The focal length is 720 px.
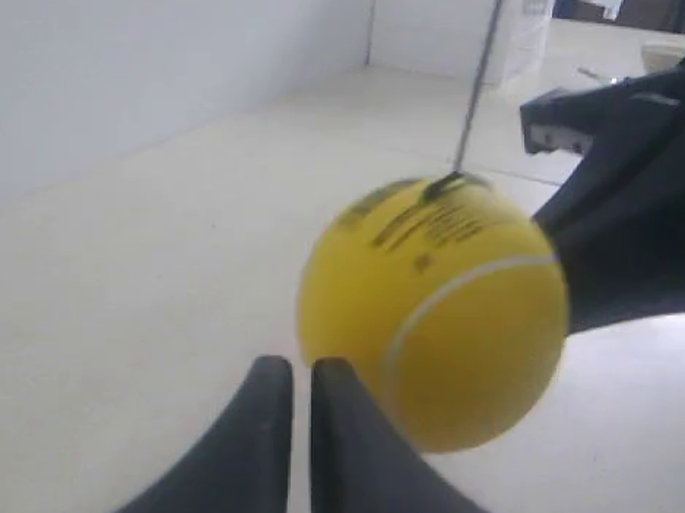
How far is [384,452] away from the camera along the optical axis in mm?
86

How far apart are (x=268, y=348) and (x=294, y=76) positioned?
65.8 cm

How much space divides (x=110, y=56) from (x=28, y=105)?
0.350 feet

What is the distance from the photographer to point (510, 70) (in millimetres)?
1215

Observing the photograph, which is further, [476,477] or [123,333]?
[123,333]

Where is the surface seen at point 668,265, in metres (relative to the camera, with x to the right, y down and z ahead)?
(0.097, 0.003, 0.220)

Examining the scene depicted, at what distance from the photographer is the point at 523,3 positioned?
1183 mm

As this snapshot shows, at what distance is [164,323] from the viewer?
1.555 feet

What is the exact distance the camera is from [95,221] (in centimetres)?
60.7

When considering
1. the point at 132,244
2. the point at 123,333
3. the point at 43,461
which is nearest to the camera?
the point at 43,461

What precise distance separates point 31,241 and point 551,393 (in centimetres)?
40.5

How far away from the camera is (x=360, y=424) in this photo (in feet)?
0.304

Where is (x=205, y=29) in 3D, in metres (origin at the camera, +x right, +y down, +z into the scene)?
(-0.157, -0.258, 0.811)

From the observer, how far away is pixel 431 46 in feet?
3.980

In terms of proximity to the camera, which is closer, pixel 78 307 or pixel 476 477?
pixel 476 477

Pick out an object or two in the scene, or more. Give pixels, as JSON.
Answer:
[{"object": "ball", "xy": [434, 313]}]

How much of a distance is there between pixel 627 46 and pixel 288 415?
167.8 centimetres

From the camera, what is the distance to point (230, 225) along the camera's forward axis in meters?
0.617
